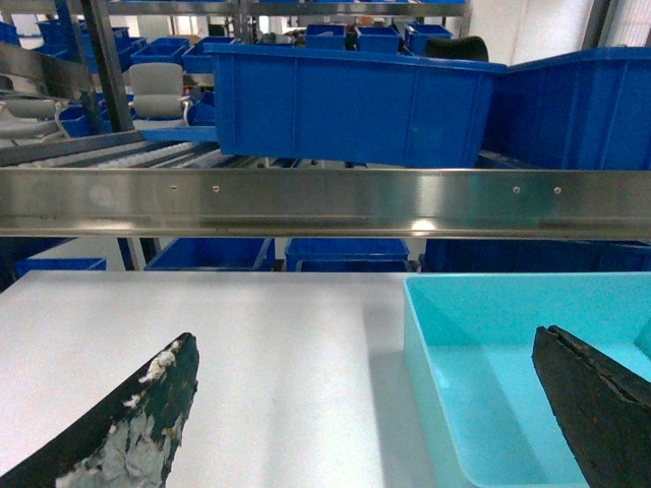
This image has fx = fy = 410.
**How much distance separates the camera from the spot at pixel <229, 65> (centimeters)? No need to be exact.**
61 cm

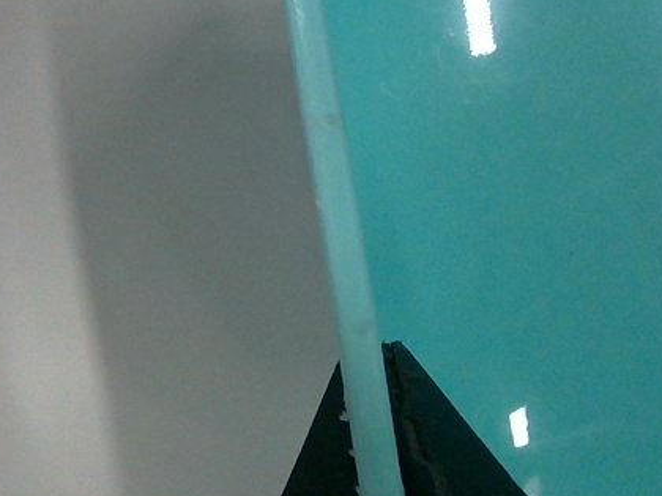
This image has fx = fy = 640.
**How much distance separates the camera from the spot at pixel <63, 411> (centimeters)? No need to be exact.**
20 cm

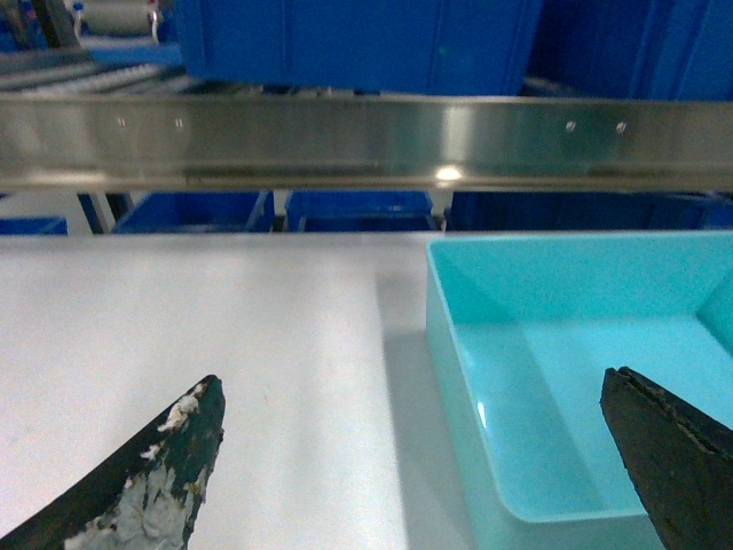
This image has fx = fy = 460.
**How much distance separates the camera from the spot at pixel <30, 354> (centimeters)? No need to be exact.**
42 cm

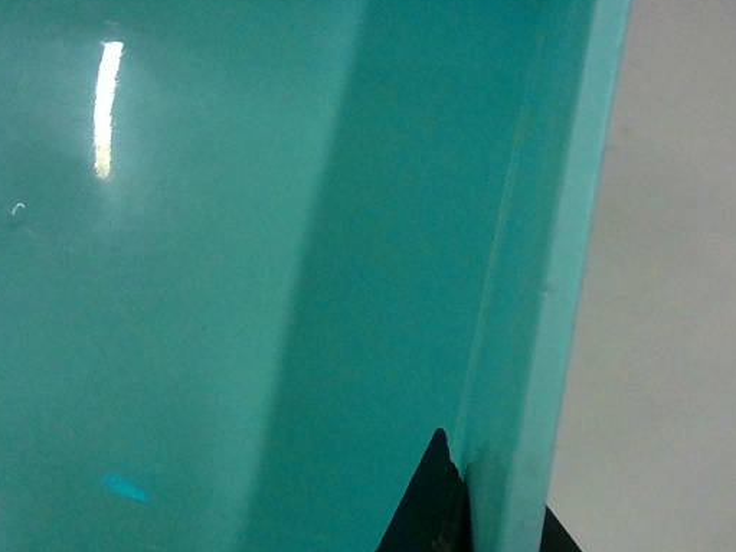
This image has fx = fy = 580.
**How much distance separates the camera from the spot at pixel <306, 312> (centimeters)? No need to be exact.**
17 cm

